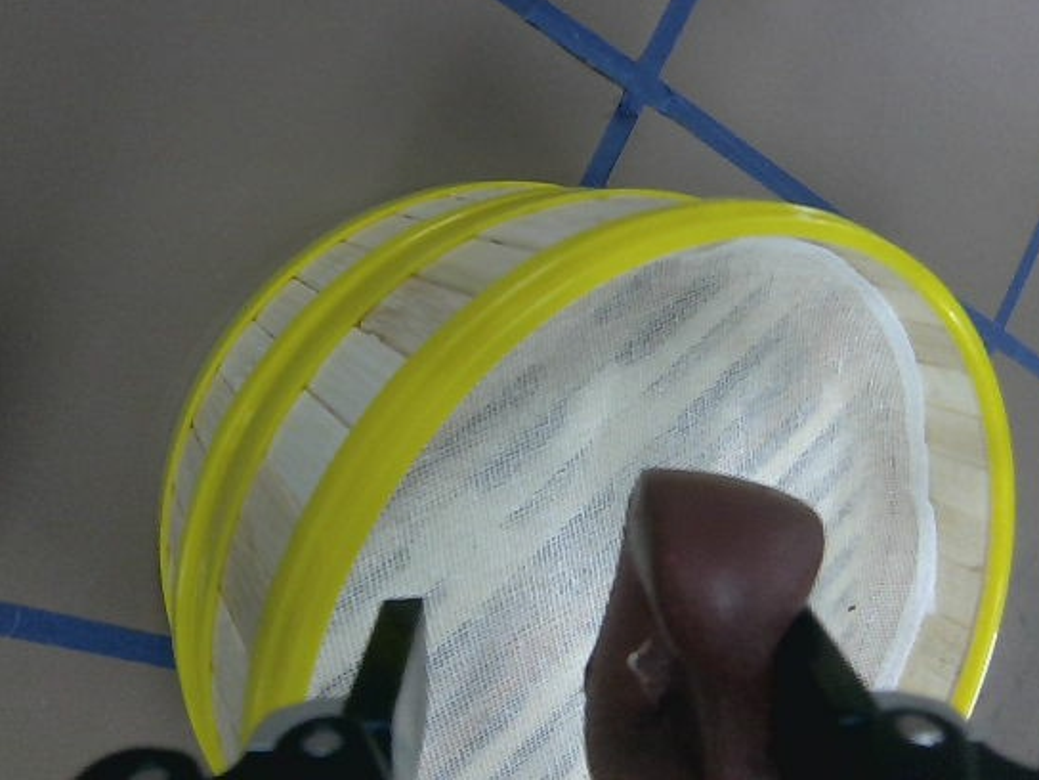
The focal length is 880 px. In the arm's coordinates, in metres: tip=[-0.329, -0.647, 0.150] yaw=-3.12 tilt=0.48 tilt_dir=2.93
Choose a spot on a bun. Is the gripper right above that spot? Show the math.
Bun: pixel (719, 618)
Where the gripper would land: (591, 641)
Gap right in the picture ≈ 0.008 m
Gap up in the picture ≈ 0.015 m
Picture right, in the arm's axes = (cos(yaw), sin(yaw)) = (cos(-3.12), sin(-3.12)) = (-1.000, -0.022)
Picture up, in the arm's axes = (-sin(yaw), cos(yaw)) = (0.022, -1.000)
Move = gap right · picture right + gap up · picture up = 0.008 · (-1.000, -0.022) + 0.015 · (0.022, -1.000) = (-0.008, -0.015) m
New position = tip + move = (-0.329, -0.647) + (-0.008, -0.015) = (-0.337, -0.662) m
Distance to move = √((-0.008)² + (-0.015)²) = 0.017 m
Lined up (within 0.02 m)? 0.017 < 0.02, so yes
